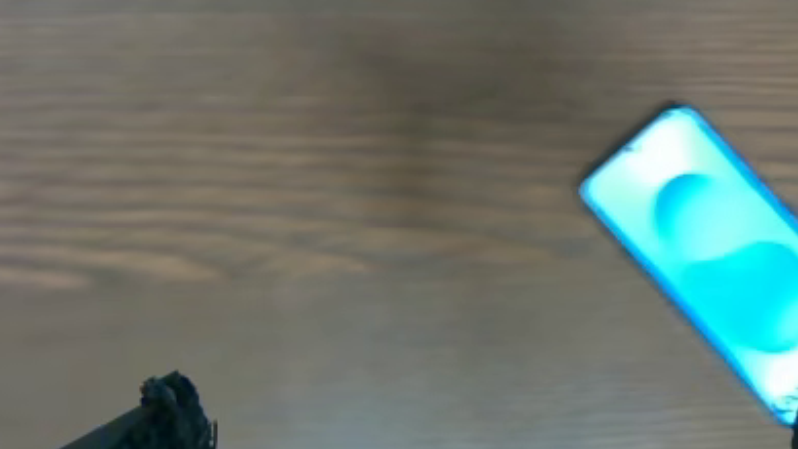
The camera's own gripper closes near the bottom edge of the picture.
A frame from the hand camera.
- the phone at x=680, y=199 L-R distance from jaws (cm): right 9.1
- fingertips to the phone at x=680, y=199 along approach axis (cm): 23.1
